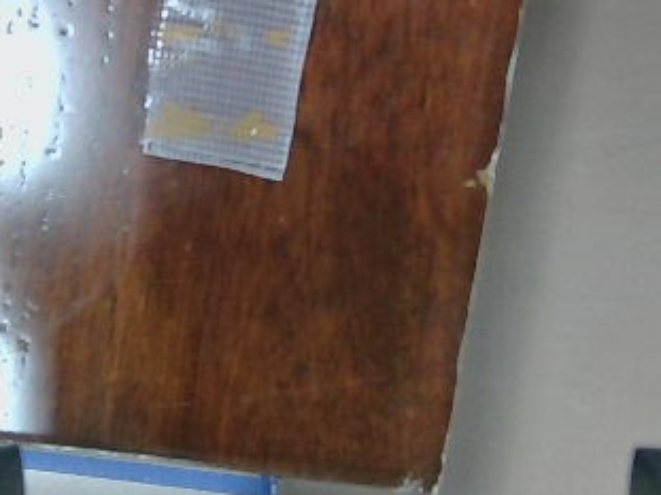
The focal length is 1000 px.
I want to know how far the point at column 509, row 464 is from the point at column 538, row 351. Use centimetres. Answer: They're about 5.5 centimeters apart.
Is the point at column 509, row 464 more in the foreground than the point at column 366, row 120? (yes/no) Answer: No.
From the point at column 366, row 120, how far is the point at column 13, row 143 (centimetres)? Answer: I'd say 7.5 centimeters.
